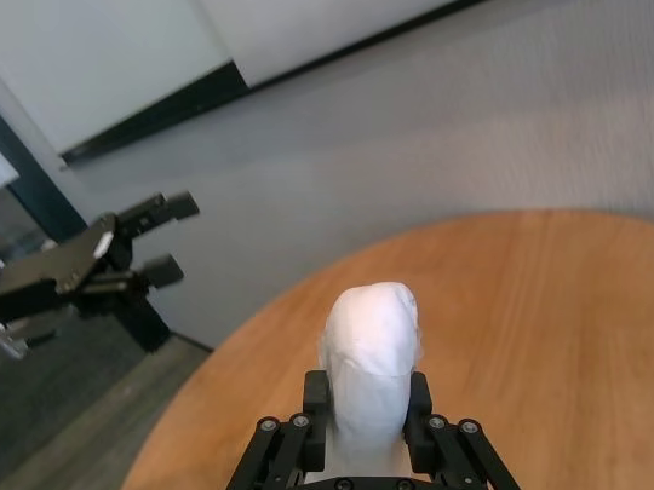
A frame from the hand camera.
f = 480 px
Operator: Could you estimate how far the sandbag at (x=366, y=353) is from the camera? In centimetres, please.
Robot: 13.8 cm
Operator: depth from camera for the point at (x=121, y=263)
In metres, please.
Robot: 0.350 m
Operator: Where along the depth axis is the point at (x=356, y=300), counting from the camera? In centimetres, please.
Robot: 15.2 cm
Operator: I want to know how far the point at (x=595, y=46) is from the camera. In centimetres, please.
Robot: 41.5 cm
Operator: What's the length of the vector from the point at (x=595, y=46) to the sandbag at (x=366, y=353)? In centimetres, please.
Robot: 40.9 cm
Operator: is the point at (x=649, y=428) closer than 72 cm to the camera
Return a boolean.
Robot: true
